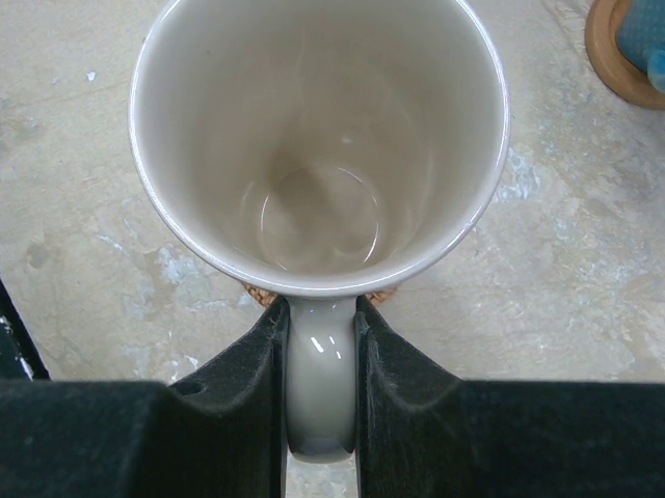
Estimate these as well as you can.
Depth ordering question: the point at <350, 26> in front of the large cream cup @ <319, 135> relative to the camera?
Yes

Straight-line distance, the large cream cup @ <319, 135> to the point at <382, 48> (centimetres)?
Around 5.6 cm

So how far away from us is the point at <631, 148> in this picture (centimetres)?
Around 26.7 cm

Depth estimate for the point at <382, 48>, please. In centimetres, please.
Around 13.9 cm

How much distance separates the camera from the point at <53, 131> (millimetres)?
Around 255 mm

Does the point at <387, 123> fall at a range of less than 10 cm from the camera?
No

